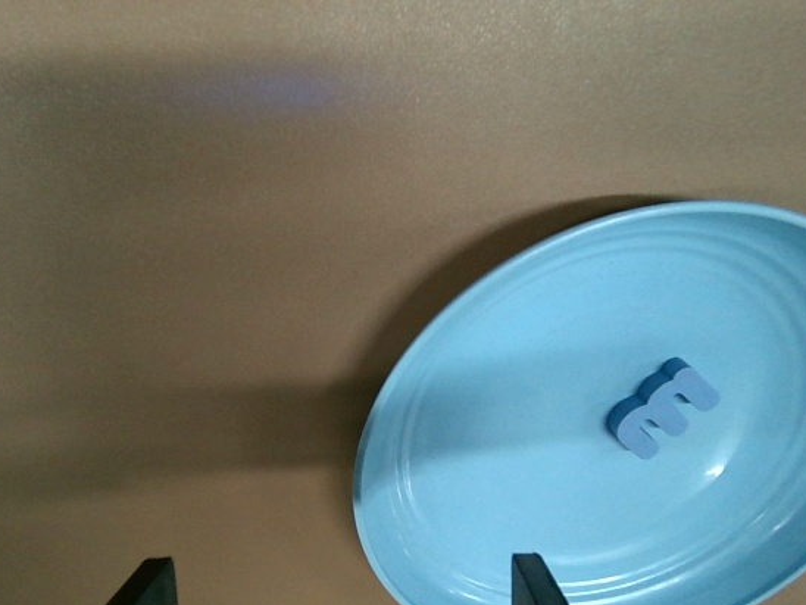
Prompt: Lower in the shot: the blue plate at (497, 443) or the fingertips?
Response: the fingertips

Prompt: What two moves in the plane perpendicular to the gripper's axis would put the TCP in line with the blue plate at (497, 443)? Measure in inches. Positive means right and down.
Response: 2.1, -0.8

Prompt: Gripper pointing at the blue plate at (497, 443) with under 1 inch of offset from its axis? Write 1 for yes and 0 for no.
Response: 0

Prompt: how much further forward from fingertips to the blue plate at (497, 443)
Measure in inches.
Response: 2.0

